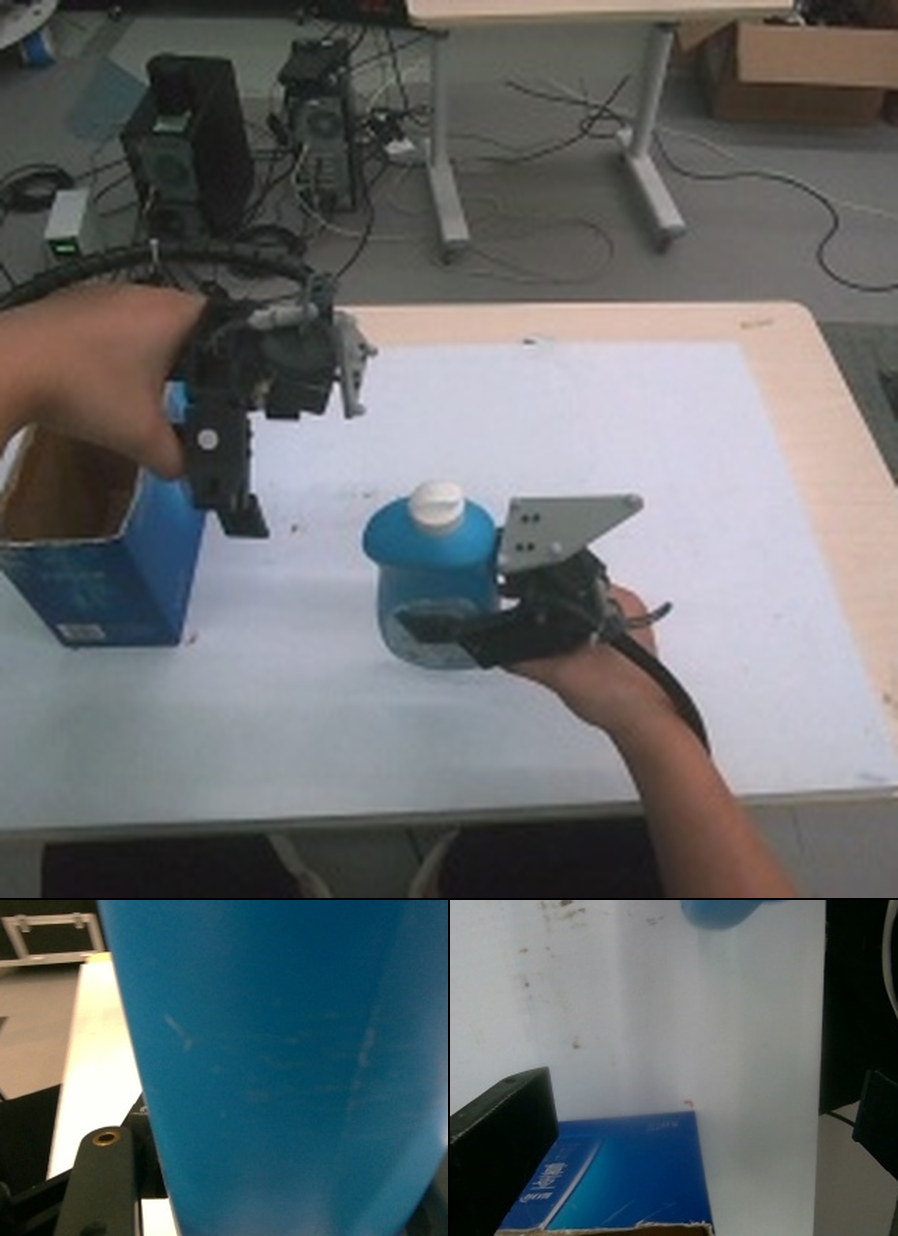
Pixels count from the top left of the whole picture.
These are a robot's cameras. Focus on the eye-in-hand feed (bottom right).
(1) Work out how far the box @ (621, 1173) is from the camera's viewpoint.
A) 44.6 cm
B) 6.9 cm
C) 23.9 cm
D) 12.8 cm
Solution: C) 23.9 cm
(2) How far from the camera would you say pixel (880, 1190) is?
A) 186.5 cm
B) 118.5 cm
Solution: B) 118.5 cm
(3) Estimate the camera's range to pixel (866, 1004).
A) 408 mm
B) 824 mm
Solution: A) 408 mm
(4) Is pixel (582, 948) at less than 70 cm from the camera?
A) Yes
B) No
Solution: A) Yes
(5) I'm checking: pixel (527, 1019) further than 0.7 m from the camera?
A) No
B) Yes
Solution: A) No
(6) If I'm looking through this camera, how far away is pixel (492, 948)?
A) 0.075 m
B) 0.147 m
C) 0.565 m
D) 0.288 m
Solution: D) 0.288 m
